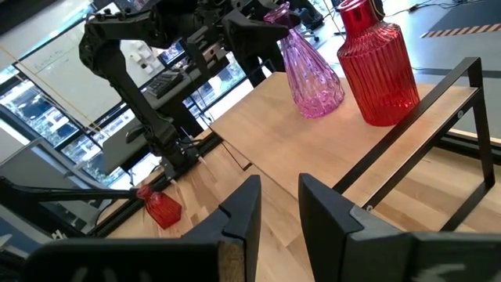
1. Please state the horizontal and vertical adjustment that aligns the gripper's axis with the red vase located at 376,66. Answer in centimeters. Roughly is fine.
Right 10 cm and up 4 cm.
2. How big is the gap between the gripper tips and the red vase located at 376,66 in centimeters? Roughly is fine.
About 18 cm.
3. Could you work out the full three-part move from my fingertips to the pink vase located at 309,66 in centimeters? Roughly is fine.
Right 6 cm, up 3 cm and forward 25 cm.
